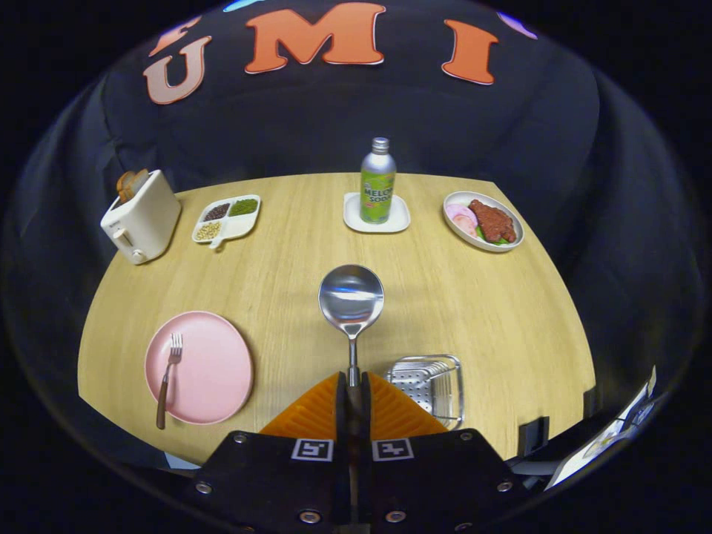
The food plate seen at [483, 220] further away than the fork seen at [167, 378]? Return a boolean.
True
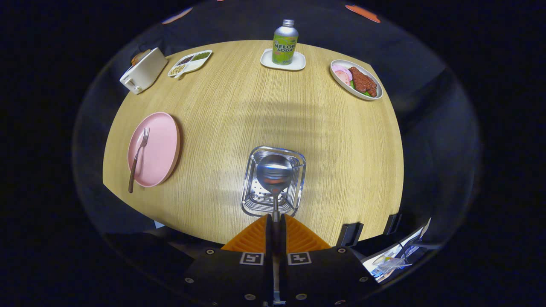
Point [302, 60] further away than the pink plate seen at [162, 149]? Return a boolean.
True
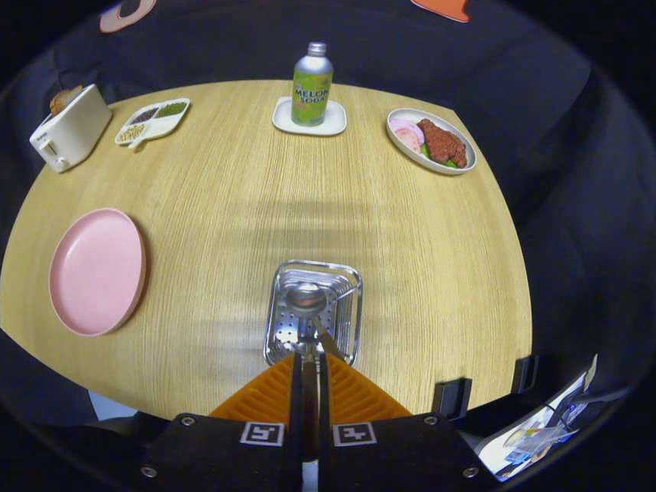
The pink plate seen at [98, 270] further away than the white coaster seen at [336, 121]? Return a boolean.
False
